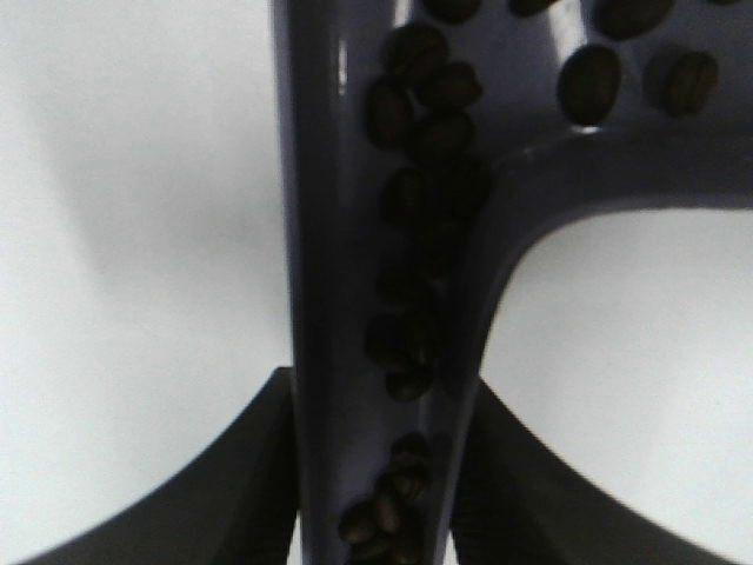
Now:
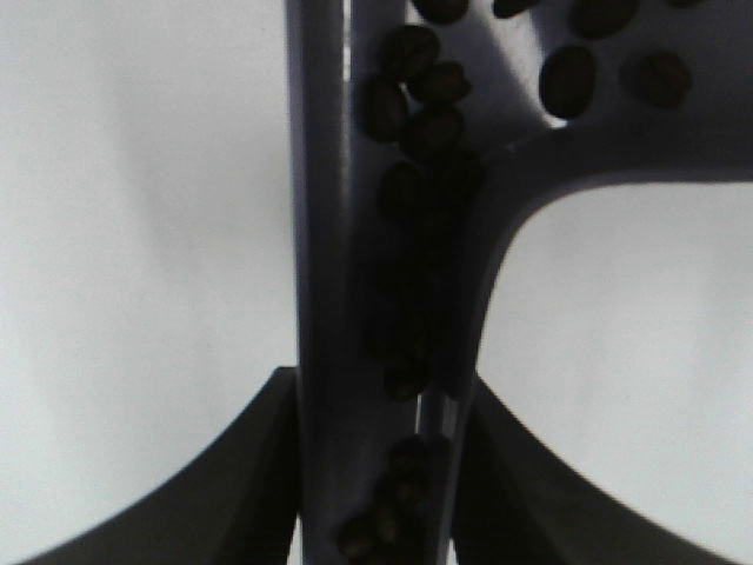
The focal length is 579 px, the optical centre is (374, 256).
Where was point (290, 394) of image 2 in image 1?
on the gripper
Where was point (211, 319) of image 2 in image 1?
[203, 289]
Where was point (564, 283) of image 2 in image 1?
[630, 253]
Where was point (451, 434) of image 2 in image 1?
on the gripper
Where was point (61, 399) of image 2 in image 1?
[38, 374]
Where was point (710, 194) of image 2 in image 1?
out of view
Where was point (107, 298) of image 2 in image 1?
[81, 262]
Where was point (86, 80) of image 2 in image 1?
out of view
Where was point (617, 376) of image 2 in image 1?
[683, 362]
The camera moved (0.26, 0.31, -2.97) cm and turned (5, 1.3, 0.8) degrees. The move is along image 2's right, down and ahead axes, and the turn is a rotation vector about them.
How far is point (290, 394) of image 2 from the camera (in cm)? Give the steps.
Match in image 1: it moves with the camera, so can't triangulate
Estimated depth ≈ 10.2 cm
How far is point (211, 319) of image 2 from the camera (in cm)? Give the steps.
Match in image 1: (203, 289)
Lens distortion: small
Corrected for the turn = (203, 289) rotated by (-5, -1.3, -0.8) degrees = (188, 343)
Parallax in y = 343 - 319 = 24 px
Pixels from centre = 343 - 256 = 87 px
Depth = (focal length * move down - pixels from centre * move ahead) / parallax = (579 * 0.31 - 87 * (-2.97)) / 24 = (179.49 - (-258.39)) / 24 = 437.88 / 24 = 18.2 cm
